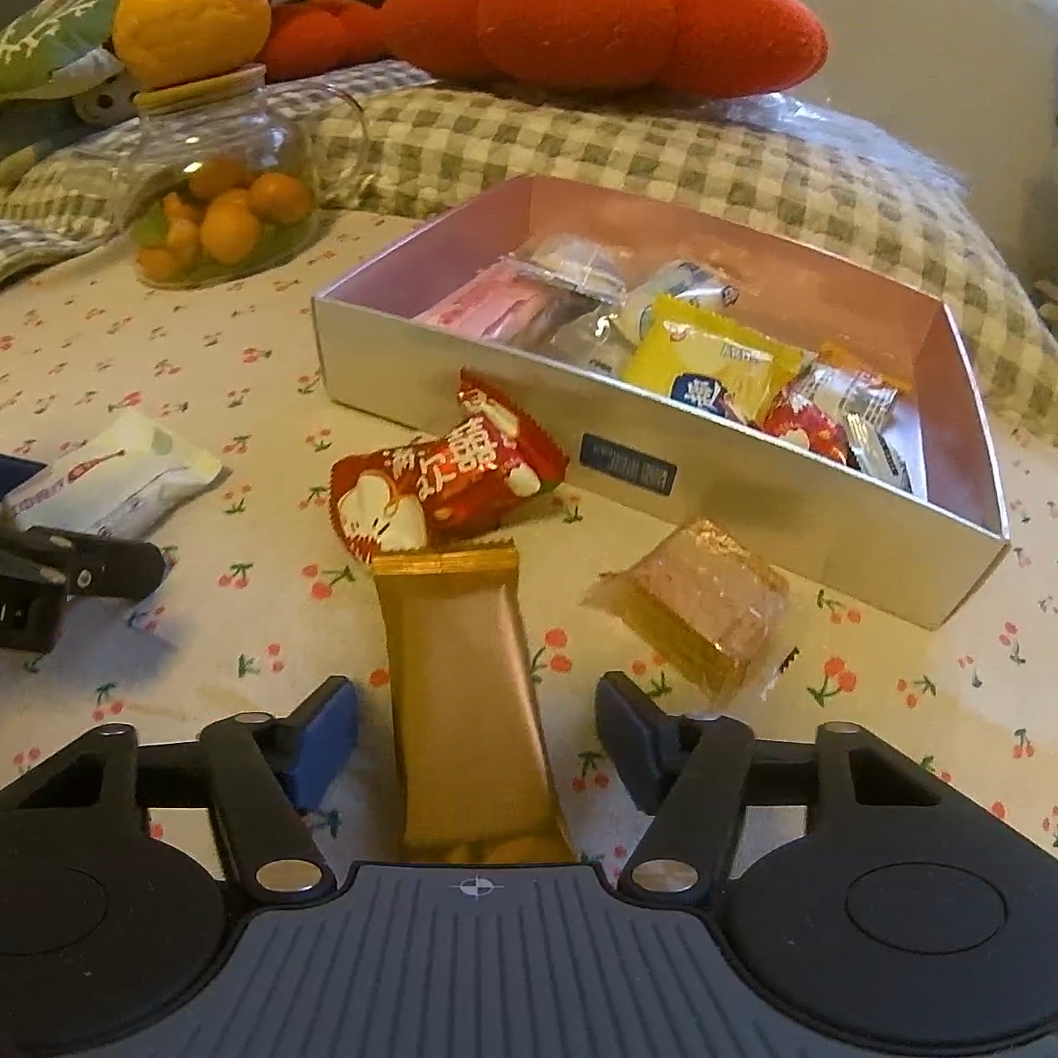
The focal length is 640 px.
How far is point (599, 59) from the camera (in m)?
0.32
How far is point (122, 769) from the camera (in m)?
0.07
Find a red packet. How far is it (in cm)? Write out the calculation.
Location: (435, 489)
Endpoints: (347, 545), (527, 415)
Size in pixels = sqrt((527 - 347)^2 + (545 - 415)^2) = 222 px
True size: about 6.9 cm
Distance = focal length * true size / size in pixels = 640 * 6.9 / 222 = 19.9 cm
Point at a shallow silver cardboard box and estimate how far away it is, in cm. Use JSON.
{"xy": [903, 551], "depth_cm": 16.6}
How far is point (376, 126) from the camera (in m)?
0.38
